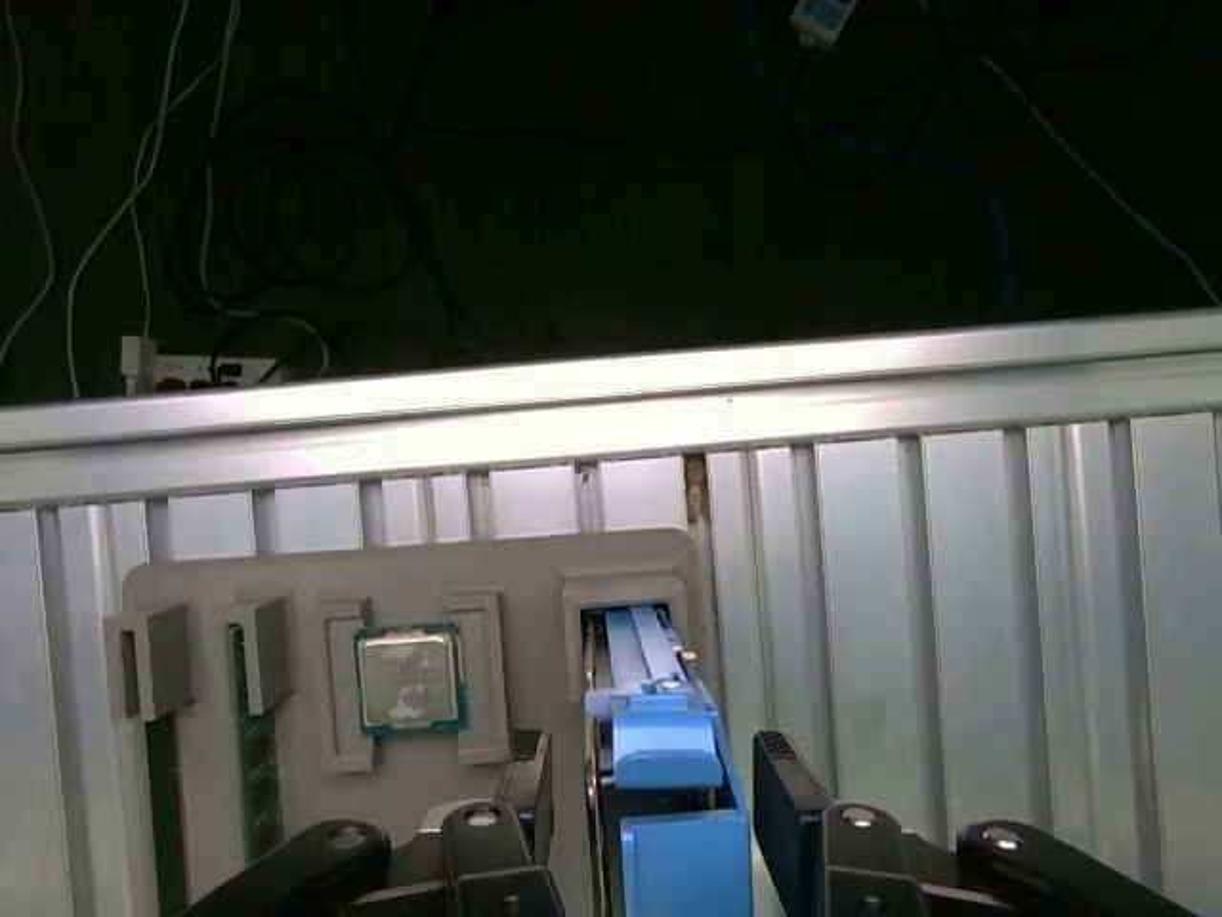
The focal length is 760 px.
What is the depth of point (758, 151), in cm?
110.3
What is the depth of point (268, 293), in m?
1.098
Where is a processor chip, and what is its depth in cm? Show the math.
Location: (409, 667)
Endpoints: (407, 628), (414, 731)
Span in the image = sqrt((414 - 407)^2 + (731 - 628)^2) = 103 px
Physical span ≈ 3.6 cm
Depth = focal length * physical span / span in the image = 760 * 3.6 / 103 = 26.6 cm
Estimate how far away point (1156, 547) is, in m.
0.280
